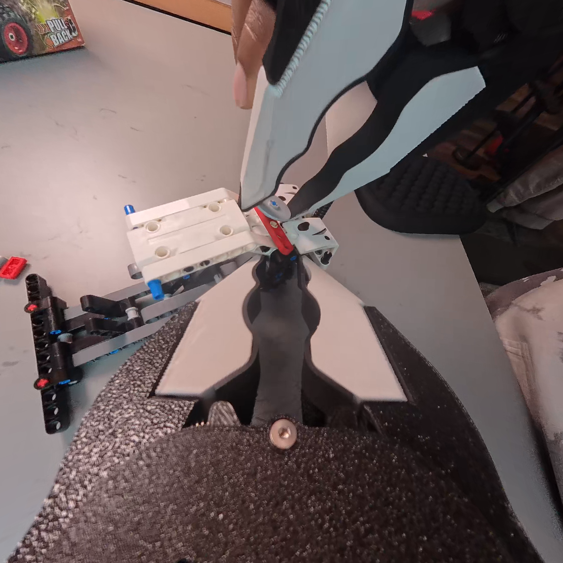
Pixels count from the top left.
<question>Who's closer to the camera, the surface at (502, 358) or the surface at (472, 12)?</question>
<answer>The surface at (472, 12).</answer>
<question>From the camera's point of view, which is nearer: the surface at (422, 360) or the surface at (169, 272)?</question>
<answer>The surface at (422, 360).</answer>
<question>Which is the more faraway one, the surface at (350, 148) or the surface at (59, 235)?</question>
<answer>The surface at (59, 235).</answer>
